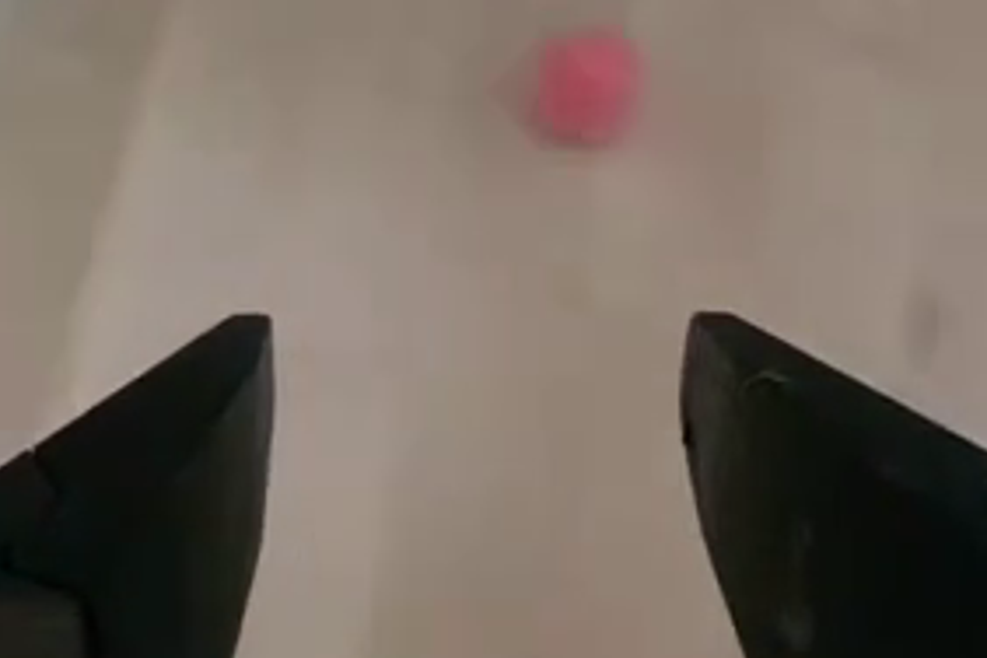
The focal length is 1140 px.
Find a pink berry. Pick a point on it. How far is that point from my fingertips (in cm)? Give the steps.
Where the fingertips would meet: at (486, 375), depth ≈ 11.0 cm
Pink berry: at (586, 75), depth ≈ 32.3 cm
Forward = object depth - fingertip depth = 32.3 - 11.0 = 21.3 cm
Right of the fingertips ≈ 4.8 cm
Down from the fingertips ≈ -4.8 cm
Distance = √(forward² + right² + down²) = √(21.3² + 4.8² + (-4.8)²) = 22.4 cm
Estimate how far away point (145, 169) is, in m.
0.333
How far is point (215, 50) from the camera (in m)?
0.348
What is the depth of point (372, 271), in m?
0.327
